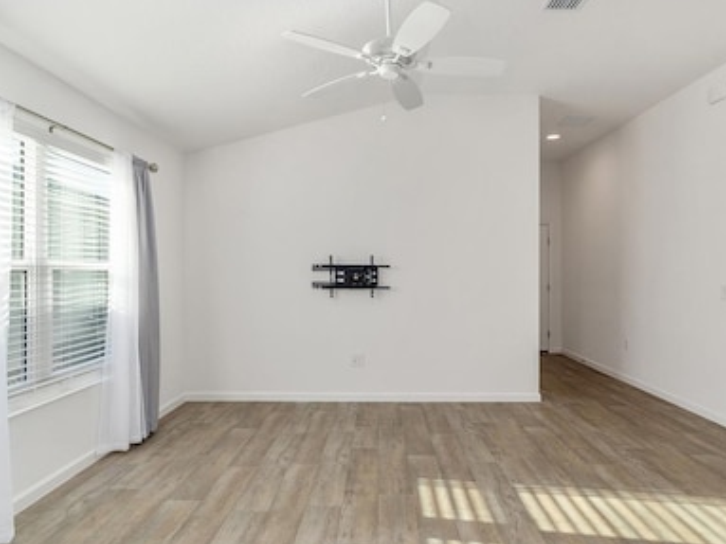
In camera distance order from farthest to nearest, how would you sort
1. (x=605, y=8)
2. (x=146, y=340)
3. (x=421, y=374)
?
(x=421, y=374) > (x=146, y=340) > (x=605, y=8)

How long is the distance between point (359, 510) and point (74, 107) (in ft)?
10.1

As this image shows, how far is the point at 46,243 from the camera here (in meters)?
2.97

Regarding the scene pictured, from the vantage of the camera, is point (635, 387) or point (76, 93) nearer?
point (76, 93)

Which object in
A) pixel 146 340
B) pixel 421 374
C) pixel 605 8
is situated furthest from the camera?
pixel 421 374

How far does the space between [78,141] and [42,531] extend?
7.55ft

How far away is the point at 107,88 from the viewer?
3265mm

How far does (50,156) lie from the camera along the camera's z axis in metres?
3.00

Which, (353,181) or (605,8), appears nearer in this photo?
(605,8)

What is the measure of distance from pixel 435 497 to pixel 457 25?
3.01 metres

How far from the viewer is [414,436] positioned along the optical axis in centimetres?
365

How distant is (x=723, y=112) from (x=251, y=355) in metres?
4.73

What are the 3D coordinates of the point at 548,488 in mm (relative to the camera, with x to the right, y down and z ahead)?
(1101, 1273, 2709)

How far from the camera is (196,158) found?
490 cm

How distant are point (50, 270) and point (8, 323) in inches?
21.1

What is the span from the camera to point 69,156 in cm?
317

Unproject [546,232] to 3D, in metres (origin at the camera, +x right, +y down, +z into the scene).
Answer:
(2.96, -0.63, 7.39)

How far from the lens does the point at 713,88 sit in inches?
149

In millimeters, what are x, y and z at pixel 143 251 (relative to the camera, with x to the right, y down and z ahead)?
(-1700, -158, 3797)

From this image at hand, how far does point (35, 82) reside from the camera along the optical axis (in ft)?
9.29

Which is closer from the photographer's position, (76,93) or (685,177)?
(76,93)

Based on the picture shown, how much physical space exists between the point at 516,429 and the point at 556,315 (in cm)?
403

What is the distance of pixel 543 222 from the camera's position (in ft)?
24.4
